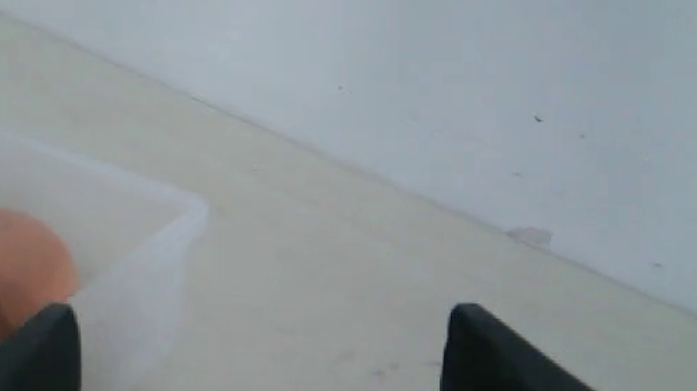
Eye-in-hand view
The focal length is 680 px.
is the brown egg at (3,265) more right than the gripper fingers no
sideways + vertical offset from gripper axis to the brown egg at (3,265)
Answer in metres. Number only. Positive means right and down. -0.087, 0.037
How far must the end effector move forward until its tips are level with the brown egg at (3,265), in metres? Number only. 0.101
